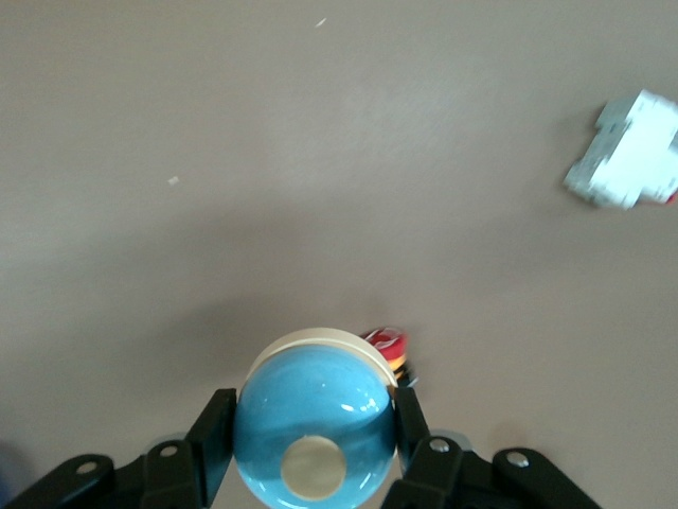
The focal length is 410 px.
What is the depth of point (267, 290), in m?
0.35
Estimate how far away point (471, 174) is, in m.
0.34
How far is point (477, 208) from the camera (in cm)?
34.5
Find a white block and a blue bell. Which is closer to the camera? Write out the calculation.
White block: pixel (626, 163), depth ≈ 31.2 cm
Blue bell: pixel (314, 439), depth ≈ 12.1 cm
Depths: 12.1 < 31.2
Closer: blue bell
